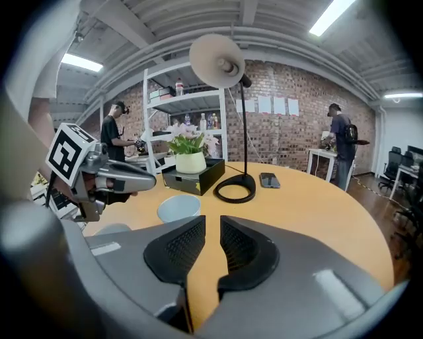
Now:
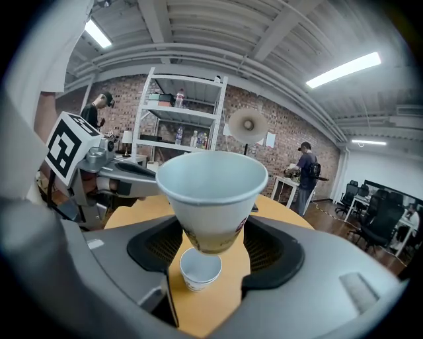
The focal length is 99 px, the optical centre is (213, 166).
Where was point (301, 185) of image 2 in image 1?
[339, 155]
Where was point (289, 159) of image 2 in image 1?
[320, 127]
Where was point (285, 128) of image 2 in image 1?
[307, 91]
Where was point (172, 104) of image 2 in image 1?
[174, 95]
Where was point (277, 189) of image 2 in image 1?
[313, 164]
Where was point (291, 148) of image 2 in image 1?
[320, 113]
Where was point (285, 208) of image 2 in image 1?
[321, 182]
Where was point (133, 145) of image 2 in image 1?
[148, 144]
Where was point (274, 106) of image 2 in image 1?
[287, 68]
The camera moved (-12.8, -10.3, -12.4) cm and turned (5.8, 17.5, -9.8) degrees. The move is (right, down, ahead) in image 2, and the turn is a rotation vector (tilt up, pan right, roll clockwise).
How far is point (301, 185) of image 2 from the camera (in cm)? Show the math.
In image 1: (339, 155)
Lens distortion: too large to triangulate
Depth by eye ~ 139.4 cm
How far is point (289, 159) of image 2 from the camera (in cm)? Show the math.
In image 1: (320, 127)
Lens distortion: too large to triangulate
Depth by eye ~ 197.9 cm
